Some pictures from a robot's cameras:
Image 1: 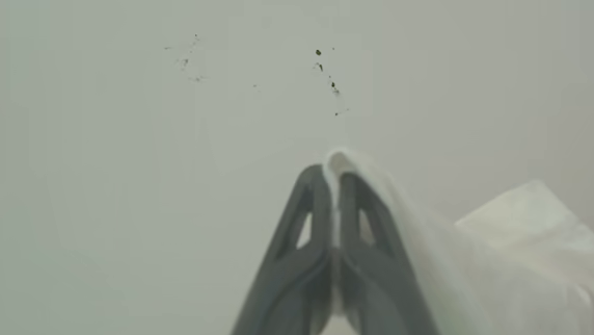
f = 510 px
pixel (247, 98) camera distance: 450 mm
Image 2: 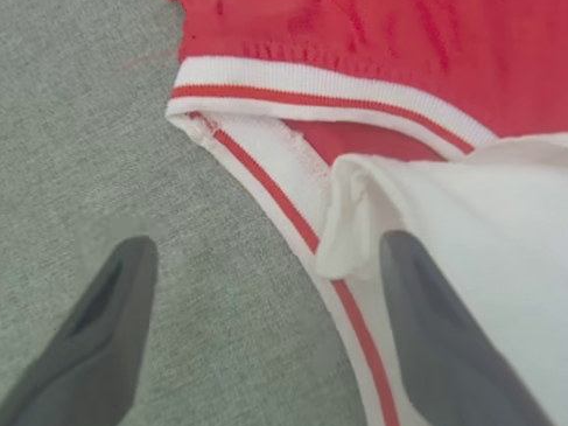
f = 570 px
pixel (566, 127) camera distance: 161 mm
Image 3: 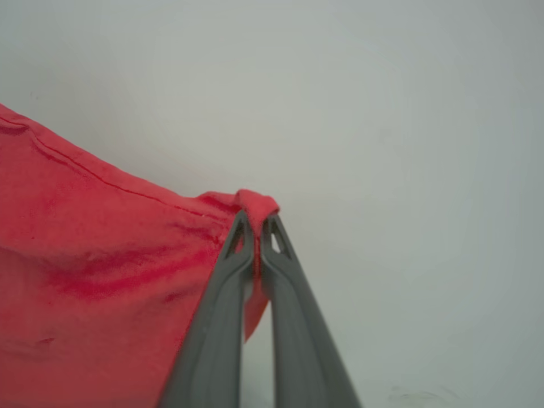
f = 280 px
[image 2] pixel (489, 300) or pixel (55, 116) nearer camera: Pixel (489, 300)
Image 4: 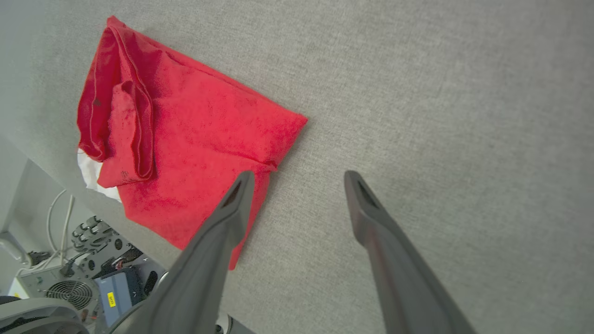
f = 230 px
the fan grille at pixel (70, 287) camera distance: 654 mm
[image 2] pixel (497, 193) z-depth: 133 mm
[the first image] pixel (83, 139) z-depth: 446 mm
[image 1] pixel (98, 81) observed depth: 444 mm
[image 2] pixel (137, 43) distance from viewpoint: 200 mm
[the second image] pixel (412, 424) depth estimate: 150 mm
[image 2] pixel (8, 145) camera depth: 199 mm
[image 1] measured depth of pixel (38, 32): 439 mm
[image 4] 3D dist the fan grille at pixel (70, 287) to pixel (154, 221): 792 mm
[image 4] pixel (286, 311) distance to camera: 196 mm
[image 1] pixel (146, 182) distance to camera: 451 mm
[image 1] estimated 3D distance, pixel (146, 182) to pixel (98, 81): 93 mm
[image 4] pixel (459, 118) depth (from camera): 162 mm
